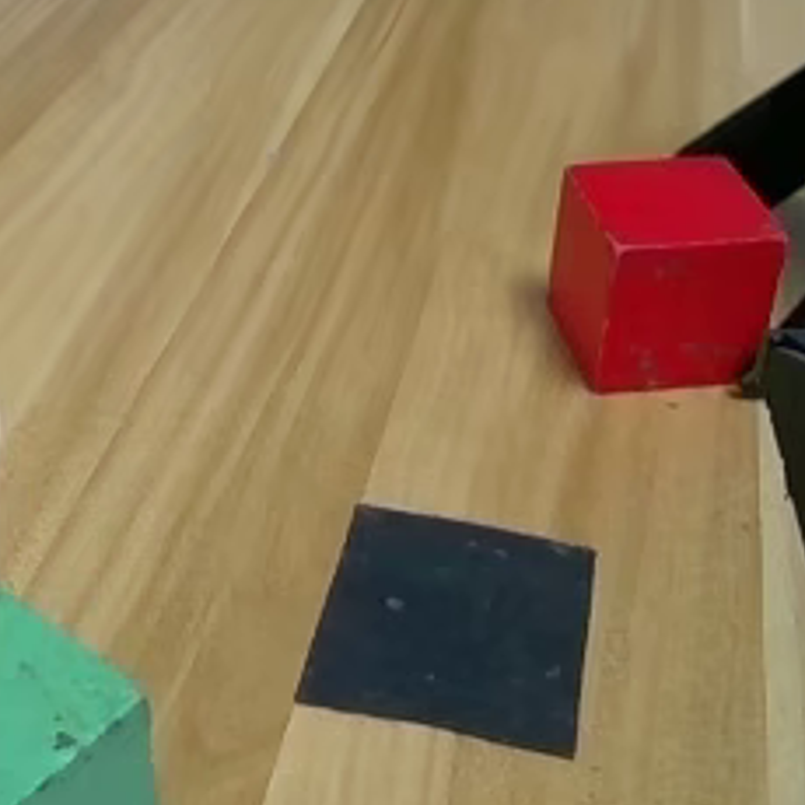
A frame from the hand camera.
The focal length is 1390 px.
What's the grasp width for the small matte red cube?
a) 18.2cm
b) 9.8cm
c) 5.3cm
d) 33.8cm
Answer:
c) 5.3cm
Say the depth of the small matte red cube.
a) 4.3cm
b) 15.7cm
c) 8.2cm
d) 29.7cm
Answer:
d) 29.7cm
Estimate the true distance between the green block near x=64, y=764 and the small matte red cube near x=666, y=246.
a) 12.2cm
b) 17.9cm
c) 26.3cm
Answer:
b) 17.9cm
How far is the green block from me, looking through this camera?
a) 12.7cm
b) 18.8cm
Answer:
b) 18.8cm
